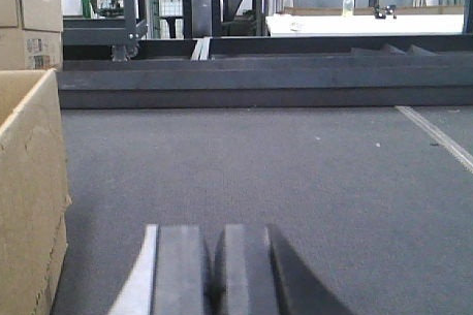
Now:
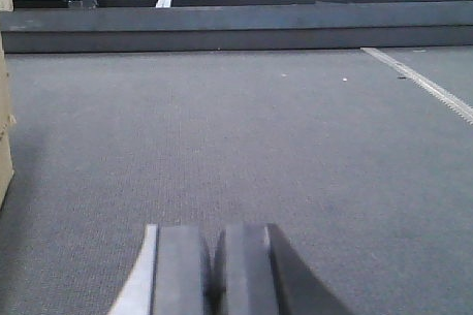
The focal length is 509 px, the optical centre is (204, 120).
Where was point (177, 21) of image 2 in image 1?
[214, 79]
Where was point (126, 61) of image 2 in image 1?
[167, 119]
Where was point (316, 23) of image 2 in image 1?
[350, 82]
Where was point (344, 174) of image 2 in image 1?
[374, 257]
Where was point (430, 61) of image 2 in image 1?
[463, 124]
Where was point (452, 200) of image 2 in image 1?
out of view
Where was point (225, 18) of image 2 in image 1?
[262, 77]
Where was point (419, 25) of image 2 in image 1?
[454, 85]
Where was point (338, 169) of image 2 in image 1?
[368, 252]
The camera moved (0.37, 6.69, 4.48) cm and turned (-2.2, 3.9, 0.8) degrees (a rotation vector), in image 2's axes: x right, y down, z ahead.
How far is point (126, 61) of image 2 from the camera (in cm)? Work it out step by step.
Same point in image 1: (167, 119)
Lens distortion: small
Without the rotation = (167, 119) rotated by (2.2, -3.9, -0.8) degrees = (132, 100)
Parallax in y = 100 - 61 = 39 px
Pixels from centre = 100 - 120 = -20 px
Depth = (focal length * move down - pixels from centre * move ahead) / parallax = (509 * 6.69 - (-20) * 4.48) / 39 = (3405.21 - (-89.6)) / 39 = 3494.81 / 39 = 89.6 cm
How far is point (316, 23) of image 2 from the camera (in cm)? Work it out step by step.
Same point in image 1: (350, 82)
Lens distortion: small
Without the rotation = (350, 82) rotated by (2.2, -3.9, -0.8) degrees = (313, 61)
Parallax in y = 61 - 23 = 38 px
Pixels from centre = 61 - 120 = -59 px
Depth = (focal length * move down - pixels from centre * move ahead) / parallax = (509 * 6.69 - (-59) * 4.48) / 38 = (3405.21 - (-264.32)) / 38 = 3669.53 / 38 = 96.6 cm
